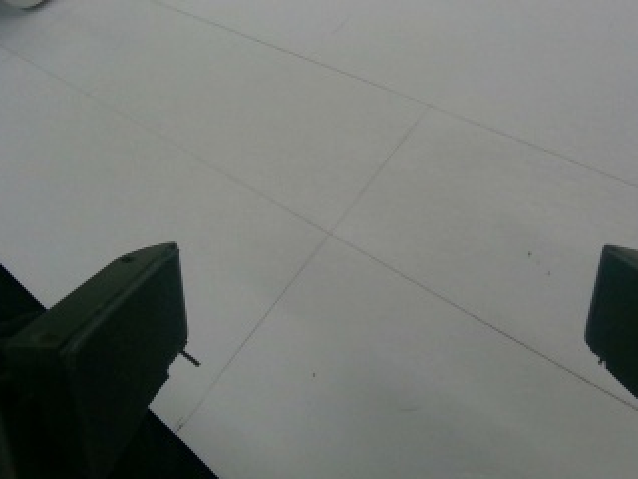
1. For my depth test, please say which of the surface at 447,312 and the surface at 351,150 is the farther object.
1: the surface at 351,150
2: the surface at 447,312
1: the surface at 351,150
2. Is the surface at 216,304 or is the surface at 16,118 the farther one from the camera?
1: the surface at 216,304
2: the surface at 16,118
2: the surface at 16,118
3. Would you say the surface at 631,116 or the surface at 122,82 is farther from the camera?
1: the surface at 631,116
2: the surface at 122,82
2: the surface at 122,82
